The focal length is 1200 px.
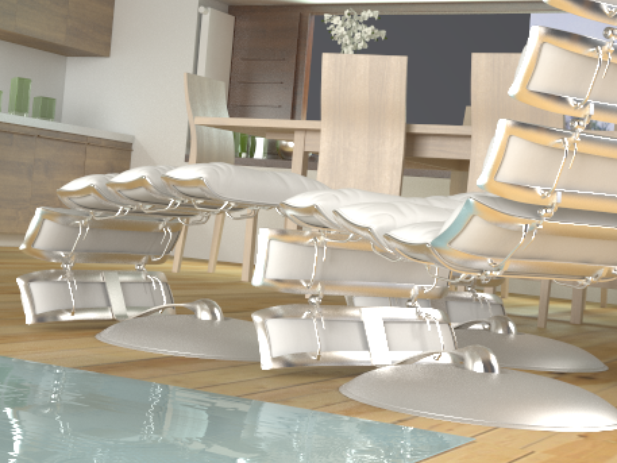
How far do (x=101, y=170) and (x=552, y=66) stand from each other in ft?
20.6

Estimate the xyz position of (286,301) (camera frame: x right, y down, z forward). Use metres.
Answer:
(-0.09, 0.27, 4.66)

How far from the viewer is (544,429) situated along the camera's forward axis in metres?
2.09

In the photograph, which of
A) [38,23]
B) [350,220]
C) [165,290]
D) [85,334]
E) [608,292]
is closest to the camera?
[350,220]

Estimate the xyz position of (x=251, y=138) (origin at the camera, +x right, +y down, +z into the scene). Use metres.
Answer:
(-0.38, -0.63, 8.03)

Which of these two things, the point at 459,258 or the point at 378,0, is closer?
the point at 459,258

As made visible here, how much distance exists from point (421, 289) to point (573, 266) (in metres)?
0.53

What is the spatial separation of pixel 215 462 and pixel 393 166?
343cm

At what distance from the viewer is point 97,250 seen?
10.0 ft

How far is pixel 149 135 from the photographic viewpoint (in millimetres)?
8189

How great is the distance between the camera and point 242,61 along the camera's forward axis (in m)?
8.30

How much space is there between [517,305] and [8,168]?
3.19 meters

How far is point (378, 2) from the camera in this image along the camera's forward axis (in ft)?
25.7

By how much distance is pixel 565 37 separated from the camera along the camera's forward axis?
6.35 ft

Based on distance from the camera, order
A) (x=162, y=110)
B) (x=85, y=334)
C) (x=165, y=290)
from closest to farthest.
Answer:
(x=85, y=334)
(x=165, y=290)
(x=162, y=110)

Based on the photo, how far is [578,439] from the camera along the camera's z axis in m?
2.04

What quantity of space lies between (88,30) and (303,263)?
19.6ft

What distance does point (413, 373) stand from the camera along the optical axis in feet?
7.51

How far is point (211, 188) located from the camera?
8.59 feet

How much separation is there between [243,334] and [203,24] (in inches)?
218

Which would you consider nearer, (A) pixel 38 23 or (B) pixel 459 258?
(B) pixel 459 258

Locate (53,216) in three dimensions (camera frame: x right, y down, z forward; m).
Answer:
(-0.62, -0.04, 2.88)

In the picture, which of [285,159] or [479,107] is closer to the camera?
[479,107]
